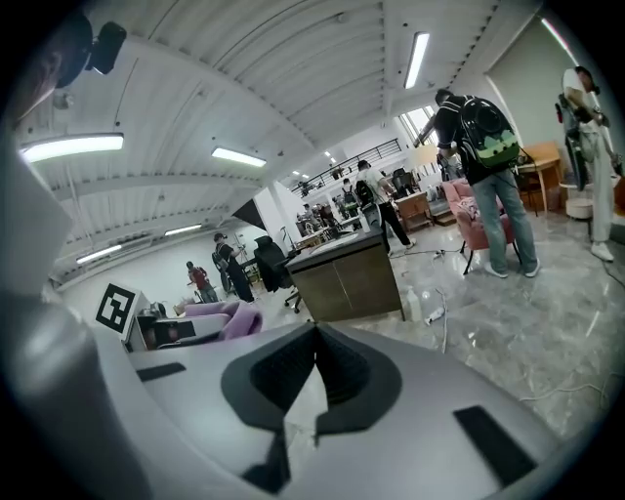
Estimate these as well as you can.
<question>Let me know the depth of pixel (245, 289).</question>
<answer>approx. 3.03m</answer>
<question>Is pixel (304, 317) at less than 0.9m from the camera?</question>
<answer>no</answer>
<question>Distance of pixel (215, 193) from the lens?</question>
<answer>approx. 3.37m</answer>
